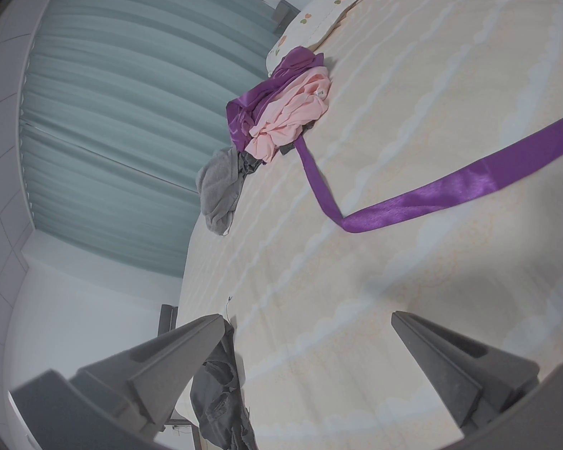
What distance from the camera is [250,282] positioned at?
0.942ft

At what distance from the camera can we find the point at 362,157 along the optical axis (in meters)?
0.161

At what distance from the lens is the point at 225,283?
1.300 ft

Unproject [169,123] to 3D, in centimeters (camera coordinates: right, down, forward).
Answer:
(-93.7, -81.7, 129.8)

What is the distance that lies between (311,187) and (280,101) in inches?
7.46

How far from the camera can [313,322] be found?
153 millimetres

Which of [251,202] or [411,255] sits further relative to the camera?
[251,202]

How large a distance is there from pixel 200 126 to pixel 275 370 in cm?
167.5

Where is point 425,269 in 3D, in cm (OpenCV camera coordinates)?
(8.4, 2.6, 8.8)

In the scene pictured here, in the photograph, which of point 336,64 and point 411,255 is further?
point 336,64

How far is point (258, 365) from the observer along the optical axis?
202 mm

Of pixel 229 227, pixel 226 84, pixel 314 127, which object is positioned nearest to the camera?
pixel 314 127

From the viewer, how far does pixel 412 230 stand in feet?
0.337

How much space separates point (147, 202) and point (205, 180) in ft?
5.568

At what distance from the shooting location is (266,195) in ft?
1.110

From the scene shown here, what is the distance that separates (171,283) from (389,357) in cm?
309.9

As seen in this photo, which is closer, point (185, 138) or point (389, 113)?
point (389, 113)

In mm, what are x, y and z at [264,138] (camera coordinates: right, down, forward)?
(-37, -174, 357)

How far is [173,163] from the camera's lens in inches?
60.30

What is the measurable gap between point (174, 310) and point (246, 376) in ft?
9.039

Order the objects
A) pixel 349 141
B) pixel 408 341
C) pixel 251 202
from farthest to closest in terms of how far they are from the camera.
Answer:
pixel 251 202, pixel 349 141, pixel 408 341

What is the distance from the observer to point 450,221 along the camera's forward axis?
0.082m

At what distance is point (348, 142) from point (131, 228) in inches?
98.82
